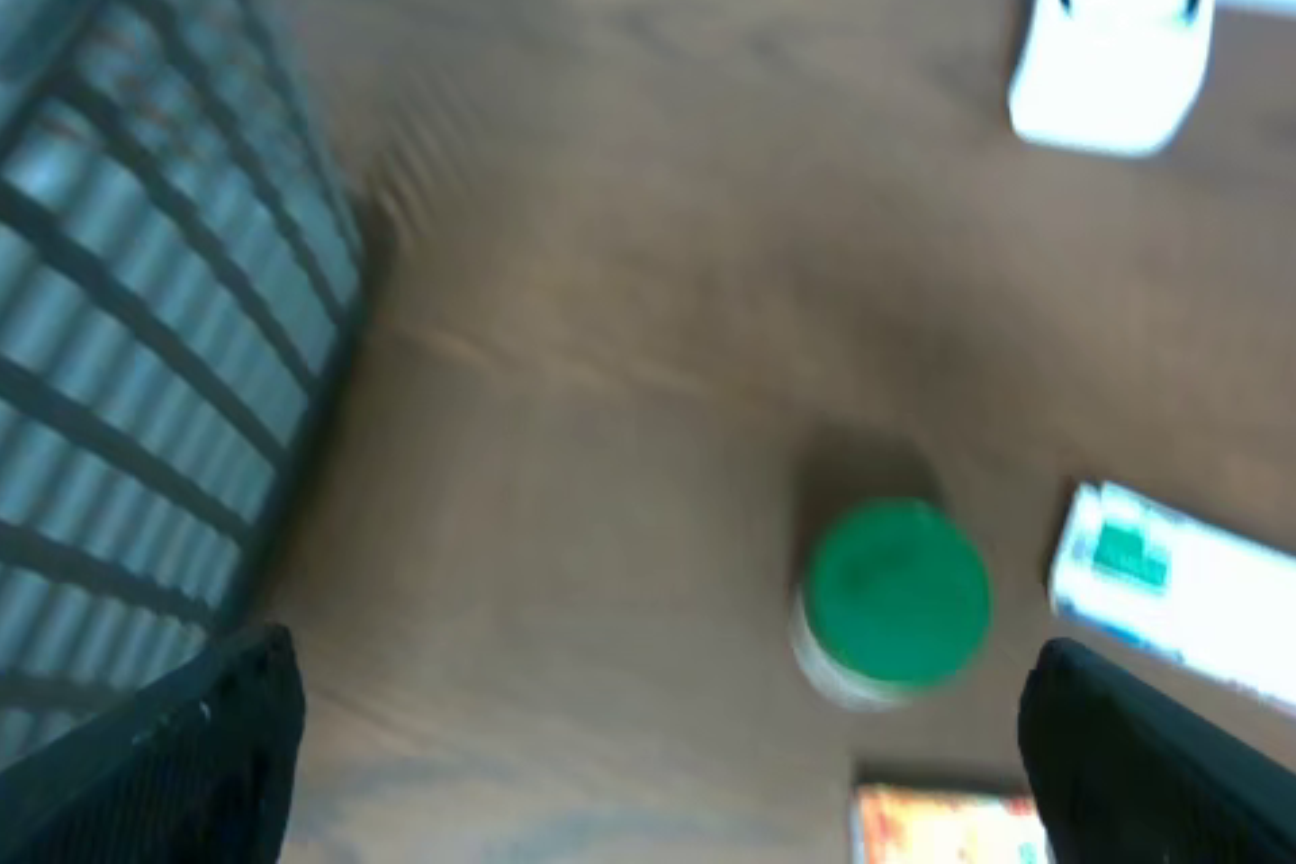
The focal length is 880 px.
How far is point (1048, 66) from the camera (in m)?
0.454
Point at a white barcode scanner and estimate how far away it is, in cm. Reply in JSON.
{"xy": [1119, 41], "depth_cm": 44.0}
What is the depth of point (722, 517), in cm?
41.5
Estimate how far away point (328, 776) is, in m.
0.373
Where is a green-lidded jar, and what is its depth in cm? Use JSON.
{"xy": [889, 611], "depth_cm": 31.4}
